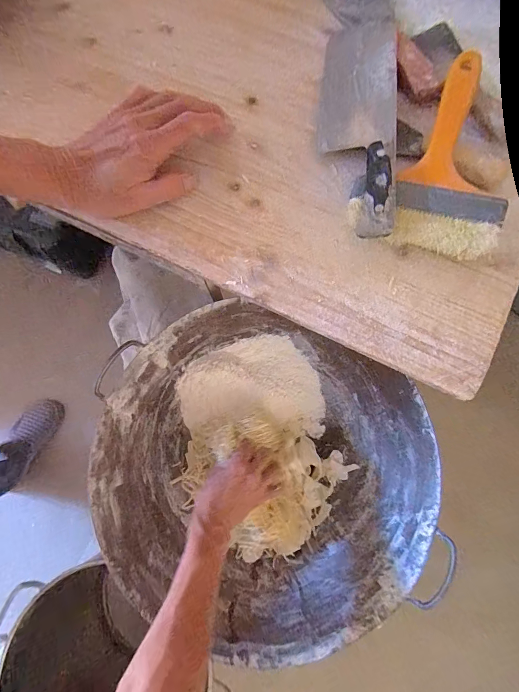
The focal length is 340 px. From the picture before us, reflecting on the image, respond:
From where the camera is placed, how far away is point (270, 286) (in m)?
0.32

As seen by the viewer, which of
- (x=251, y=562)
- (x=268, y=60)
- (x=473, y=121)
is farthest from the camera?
(x=251, y=562)

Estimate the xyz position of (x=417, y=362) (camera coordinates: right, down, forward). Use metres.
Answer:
(0.140, 0.015, 0.304)

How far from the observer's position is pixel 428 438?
533 mm

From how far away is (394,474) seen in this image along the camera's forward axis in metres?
0.58

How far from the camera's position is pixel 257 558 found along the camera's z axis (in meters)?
0.58

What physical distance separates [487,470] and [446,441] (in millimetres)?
163

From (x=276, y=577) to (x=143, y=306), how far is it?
0.55 metres

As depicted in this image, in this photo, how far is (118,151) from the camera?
0.30 metres

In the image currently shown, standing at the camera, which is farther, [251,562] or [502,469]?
[502,469]

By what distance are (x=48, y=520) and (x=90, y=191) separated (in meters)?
1.06

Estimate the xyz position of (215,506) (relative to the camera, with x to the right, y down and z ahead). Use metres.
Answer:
(-0.061, 0.223, 0.477)

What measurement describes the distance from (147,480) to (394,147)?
0.58 meters

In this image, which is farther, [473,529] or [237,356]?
[473,529]

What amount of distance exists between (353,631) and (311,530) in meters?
0.15

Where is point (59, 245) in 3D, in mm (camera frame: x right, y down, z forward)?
(-555, -277, 954)

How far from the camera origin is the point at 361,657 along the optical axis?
3.849 ft

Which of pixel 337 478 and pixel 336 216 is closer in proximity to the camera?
pixel 336 216

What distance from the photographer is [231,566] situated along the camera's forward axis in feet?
1.86

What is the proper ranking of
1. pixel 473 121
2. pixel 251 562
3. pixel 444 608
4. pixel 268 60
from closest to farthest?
1. pixel 473 121
2. pixel 268 60
3. pixel 251 562
4. pixel 444 608

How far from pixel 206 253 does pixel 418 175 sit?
0.694 ft

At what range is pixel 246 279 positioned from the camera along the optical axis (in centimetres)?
32.4

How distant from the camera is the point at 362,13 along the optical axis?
39.6 centimetres
